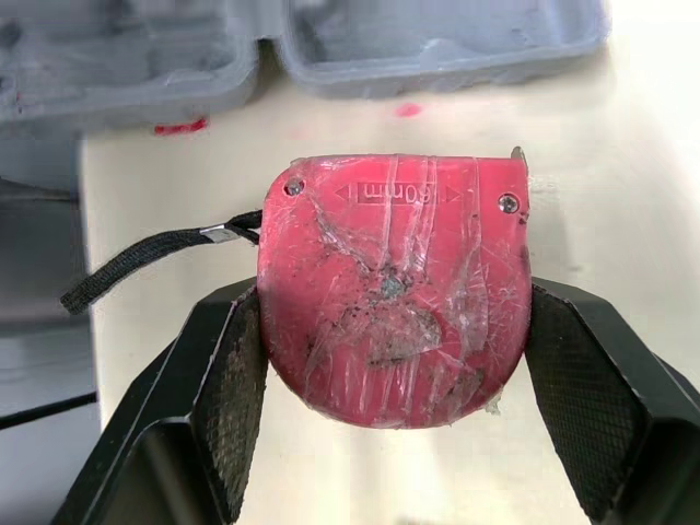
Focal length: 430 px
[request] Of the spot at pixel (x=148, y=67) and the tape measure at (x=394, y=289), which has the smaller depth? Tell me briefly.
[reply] That's the tape measure at (x=394, y=289).
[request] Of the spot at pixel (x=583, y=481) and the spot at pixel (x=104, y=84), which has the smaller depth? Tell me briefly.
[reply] That's the spot at pixel (x=583, y=481).
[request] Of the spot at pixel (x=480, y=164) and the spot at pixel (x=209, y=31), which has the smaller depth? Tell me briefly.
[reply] That's the spot at pixel (x=480, y=164).
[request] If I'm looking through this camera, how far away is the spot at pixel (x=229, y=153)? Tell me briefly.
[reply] 6.0 in or so.
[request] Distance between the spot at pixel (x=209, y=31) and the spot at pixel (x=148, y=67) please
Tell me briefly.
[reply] That's roughly 1.0 in.
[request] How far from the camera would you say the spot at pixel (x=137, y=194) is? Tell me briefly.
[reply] 5.8 in.
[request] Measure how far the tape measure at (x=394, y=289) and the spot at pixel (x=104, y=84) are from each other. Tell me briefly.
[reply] Best guess: 5.1 in.
